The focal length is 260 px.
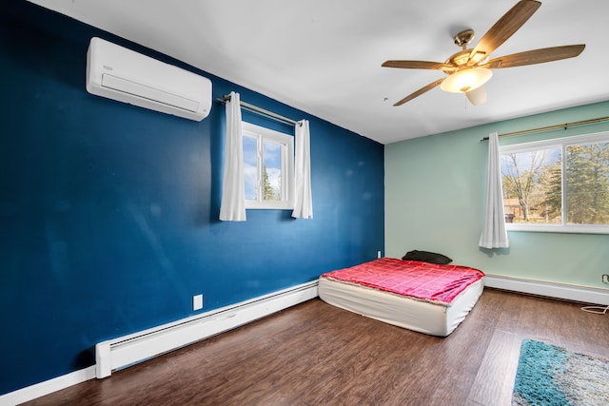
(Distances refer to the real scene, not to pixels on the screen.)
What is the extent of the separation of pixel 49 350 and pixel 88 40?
2.07 metres

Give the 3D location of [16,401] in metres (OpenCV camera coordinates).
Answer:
(-1.67, 1.16, 1.51)

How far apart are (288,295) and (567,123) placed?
405 centimetres

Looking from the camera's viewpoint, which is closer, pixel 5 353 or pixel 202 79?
pixel 5 353

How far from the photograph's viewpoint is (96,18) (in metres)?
1.76

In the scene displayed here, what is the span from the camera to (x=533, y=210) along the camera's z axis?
3543 millimetres

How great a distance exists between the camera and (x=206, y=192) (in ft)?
7.86

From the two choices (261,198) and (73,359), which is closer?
(73,359)

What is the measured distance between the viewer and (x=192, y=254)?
7.50 ft

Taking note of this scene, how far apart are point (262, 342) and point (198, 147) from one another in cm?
180

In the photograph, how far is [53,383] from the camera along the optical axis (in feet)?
5.32

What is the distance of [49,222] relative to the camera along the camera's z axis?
165 cm

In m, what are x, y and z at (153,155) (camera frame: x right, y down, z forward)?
(-1.21, -0.38, 2.09)

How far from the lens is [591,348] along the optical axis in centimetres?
208

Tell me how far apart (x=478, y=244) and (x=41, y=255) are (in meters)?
4.82

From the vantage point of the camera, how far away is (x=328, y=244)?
3.69 meters

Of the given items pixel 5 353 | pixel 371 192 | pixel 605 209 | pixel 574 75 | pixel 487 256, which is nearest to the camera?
pixel 5 353

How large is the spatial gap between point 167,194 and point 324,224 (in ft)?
6.79

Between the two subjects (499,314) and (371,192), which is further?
(371,192)

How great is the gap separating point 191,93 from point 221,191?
0.88 metres

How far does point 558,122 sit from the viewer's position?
3342 millimetres

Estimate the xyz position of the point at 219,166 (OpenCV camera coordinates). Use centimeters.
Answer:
(-81, -35, 249)

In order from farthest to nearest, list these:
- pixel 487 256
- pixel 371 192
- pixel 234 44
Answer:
pixel 371 192 > pixel 487 256 > pixel 234 44
